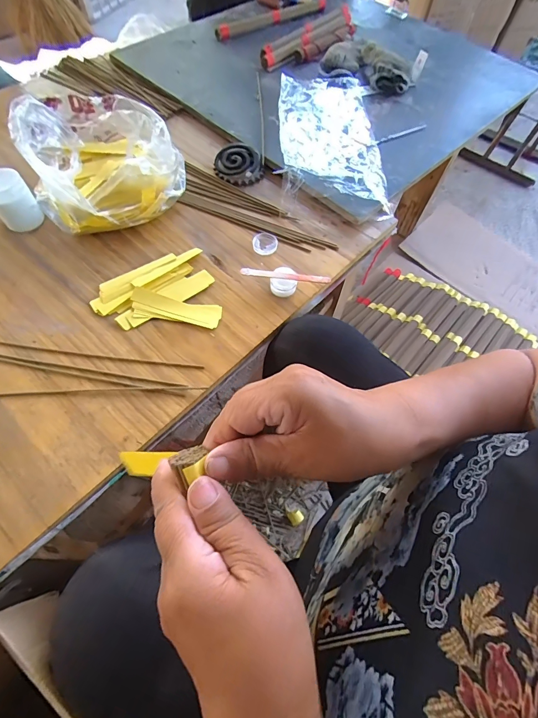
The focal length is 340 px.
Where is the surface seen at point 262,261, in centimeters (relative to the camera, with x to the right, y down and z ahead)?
(-1.0, -14.5, 51.2)

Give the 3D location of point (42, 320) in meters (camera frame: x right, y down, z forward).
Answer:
(-0.295, -0.050, 0.447)

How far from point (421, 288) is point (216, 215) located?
2.052ft

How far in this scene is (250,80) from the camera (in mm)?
720

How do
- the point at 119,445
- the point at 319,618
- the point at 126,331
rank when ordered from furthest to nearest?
1. the point at 126,331
2. the point at 119,445
3. the point at 319,618

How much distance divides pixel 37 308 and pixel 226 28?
2.522ft

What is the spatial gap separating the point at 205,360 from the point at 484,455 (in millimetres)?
313

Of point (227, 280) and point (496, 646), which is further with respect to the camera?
point (227, 280)

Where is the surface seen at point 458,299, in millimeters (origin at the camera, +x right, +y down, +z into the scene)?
(482, -150, 871)

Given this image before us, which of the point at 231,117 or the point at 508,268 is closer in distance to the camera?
the point at 231,117

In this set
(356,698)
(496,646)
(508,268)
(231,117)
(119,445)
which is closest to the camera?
(496,646)

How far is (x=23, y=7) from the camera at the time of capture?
147.4cm

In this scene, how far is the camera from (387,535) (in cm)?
21.4

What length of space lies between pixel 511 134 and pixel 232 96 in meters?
1.236

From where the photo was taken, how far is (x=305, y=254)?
52.0cm

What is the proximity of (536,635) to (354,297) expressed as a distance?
91.6 cm

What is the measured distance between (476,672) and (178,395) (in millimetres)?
345

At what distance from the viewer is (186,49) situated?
76.6 cm

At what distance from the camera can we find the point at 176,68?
0.728 m

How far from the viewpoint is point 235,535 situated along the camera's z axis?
163mm

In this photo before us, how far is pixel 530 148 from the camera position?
1.292m

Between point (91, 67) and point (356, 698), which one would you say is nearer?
point (356, 698)

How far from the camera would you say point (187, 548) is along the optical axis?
0.506ft
